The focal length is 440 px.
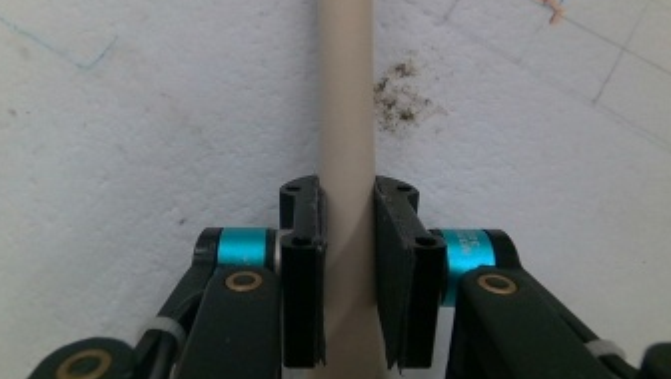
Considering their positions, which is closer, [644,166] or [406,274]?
[406,274]

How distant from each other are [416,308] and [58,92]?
0.112 metres

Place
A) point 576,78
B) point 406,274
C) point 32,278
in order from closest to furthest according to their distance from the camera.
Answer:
point 406,274 → point 32,278 → point 576,78

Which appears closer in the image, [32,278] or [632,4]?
[32,278]

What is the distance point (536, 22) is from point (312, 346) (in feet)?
0.373

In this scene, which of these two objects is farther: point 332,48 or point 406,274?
point 332,48

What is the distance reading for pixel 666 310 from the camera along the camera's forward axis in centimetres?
11.4

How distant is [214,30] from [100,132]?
4.3 centimetres

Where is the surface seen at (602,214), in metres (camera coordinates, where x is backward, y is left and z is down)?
(-0.119, -0.070, 0.007)

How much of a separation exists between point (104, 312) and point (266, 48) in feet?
0.273

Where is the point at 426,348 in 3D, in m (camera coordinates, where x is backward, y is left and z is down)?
(-0.075, -0.015, 0.027)

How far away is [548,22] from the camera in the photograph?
13.1 cm

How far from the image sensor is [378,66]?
12.4cm

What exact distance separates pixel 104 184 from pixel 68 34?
0.048m

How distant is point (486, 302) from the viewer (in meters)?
0.062

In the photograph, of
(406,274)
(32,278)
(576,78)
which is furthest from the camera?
(576,78)

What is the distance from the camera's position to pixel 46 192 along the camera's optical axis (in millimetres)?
110

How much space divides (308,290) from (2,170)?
9.7 cm

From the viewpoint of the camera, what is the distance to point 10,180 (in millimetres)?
110

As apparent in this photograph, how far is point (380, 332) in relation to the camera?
0.089 meters

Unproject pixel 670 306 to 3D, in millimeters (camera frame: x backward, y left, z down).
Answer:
(-114, -84, 29)

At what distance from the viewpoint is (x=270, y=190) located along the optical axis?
11.4 centimetres

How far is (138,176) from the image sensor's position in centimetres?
11.3
